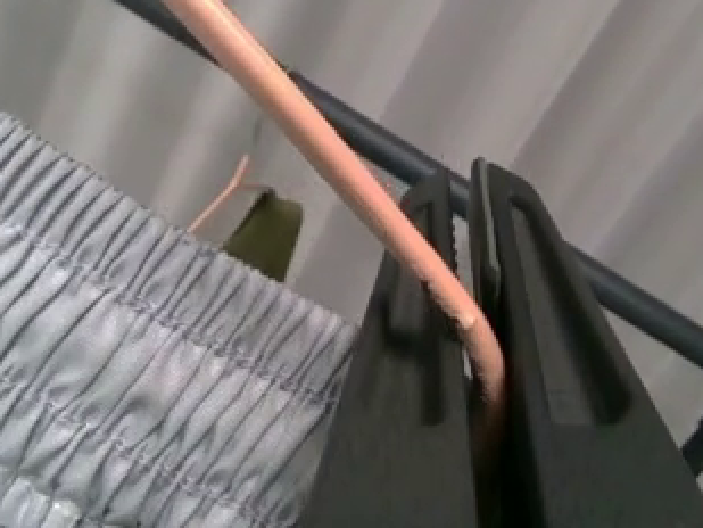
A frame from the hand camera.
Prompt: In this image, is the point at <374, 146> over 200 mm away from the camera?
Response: yes

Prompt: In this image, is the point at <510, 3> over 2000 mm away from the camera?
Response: no

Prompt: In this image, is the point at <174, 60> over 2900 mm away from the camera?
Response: no

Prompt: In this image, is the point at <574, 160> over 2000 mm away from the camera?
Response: no

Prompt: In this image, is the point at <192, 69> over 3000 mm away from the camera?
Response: no

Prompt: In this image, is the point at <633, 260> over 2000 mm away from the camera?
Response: no

